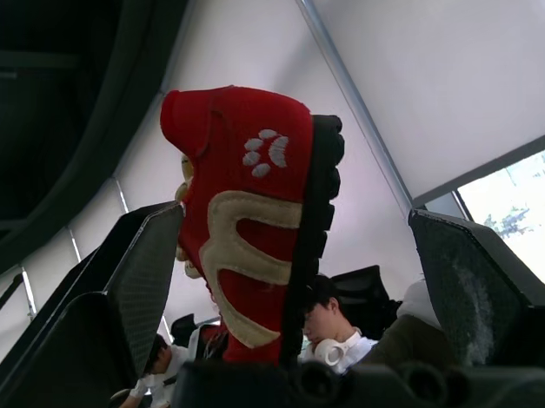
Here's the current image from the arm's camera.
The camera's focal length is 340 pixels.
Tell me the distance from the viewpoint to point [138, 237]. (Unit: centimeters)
roughly 7.5 cm
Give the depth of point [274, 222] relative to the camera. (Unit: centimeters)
roughly 13.0 cm
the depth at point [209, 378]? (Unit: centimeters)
roughly 5.2 cm
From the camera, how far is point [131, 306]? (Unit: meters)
roughly 0.069 m
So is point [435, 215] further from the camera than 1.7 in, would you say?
yes
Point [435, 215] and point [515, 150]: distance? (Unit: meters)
roughly 0.931 m
